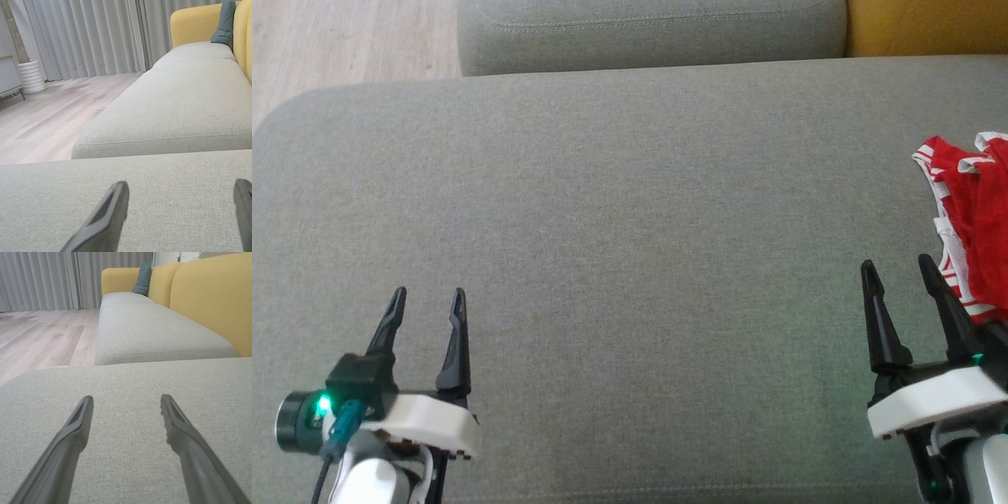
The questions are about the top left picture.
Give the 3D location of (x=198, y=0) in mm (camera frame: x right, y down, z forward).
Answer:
(925, -1574, 3435)

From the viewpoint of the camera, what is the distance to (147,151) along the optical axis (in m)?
0.661

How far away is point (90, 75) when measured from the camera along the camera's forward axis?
13.865ft

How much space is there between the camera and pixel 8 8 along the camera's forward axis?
11.645ft

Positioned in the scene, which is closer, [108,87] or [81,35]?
[108,87]

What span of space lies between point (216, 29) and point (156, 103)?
1.925 m

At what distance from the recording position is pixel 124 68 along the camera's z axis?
4010mm

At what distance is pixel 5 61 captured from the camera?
3152 mm

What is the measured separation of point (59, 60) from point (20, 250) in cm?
419.5

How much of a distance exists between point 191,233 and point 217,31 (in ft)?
7.980

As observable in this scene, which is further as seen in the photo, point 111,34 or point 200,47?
point 111,34

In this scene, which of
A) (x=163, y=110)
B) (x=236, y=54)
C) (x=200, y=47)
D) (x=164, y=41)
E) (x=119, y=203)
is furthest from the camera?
(x=164, y=41)

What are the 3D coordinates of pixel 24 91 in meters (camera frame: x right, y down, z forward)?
(-1.214, -0.402, 3.587)

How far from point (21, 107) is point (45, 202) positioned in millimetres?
2809

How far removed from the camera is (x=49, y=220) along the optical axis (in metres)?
0.351

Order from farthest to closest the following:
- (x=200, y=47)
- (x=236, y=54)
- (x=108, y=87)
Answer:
1. (x=108, y=87)
2. (x=200, y=47)
3. (x=236, y=54)

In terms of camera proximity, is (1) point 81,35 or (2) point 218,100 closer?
(2) point 218,100

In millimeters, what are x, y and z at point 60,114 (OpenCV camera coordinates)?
(-549, -91, 2444)

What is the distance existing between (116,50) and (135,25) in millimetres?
443

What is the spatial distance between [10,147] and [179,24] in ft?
6.408

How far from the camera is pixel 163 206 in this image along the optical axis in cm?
31.6

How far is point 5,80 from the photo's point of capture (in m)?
3.120

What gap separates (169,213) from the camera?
0.979 feet
